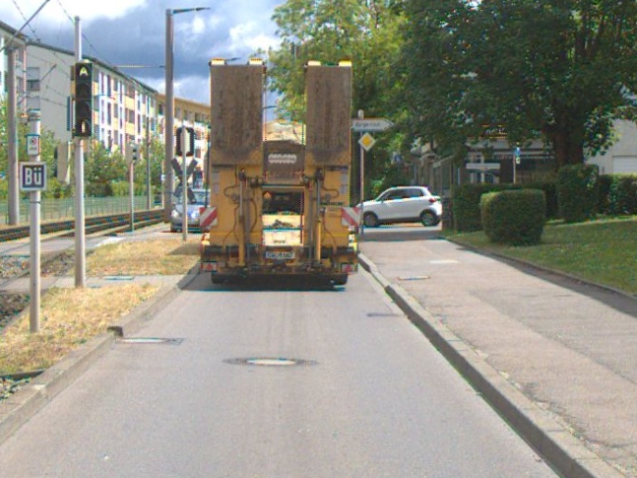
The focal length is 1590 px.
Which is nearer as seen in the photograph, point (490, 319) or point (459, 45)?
point (490, 319)

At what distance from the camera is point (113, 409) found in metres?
11.3

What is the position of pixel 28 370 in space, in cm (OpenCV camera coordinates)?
(-234, 101, 1281)

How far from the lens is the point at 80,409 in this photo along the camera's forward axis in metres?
11.3

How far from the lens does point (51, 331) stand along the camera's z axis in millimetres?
17278

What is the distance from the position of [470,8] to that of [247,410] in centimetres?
3959

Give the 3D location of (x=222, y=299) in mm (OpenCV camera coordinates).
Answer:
(-1397, 829, 22994)

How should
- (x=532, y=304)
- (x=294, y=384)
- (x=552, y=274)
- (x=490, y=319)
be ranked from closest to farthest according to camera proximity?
(x=294, y=384)
(x=490, y=319)
(x=532, y=304)
(x=552, y=274)

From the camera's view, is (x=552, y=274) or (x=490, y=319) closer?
(x=490, y=319)

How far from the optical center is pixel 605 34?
54061mm

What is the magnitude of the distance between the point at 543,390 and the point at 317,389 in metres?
1.89

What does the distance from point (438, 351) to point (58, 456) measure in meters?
7.11

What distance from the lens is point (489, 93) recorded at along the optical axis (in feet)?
161

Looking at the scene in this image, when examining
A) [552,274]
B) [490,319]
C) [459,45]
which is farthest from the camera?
[459,45]

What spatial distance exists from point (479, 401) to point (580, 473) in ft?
10.7

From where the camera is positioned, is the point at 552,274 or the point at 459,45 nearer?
the point at 552,274

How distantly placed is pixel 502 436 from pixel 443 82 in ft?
131

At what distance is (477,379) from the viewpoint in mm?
13425

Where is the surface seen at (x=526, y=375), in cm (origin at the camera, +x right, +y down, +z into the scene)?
(166, 103, 1278)

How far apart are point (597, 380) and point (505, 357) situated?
6.46ft

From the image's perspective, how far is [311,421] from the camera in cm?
1094

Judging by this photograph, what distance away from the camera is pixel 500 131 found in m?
57.4

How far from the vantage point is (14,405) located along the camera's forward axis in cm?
1050
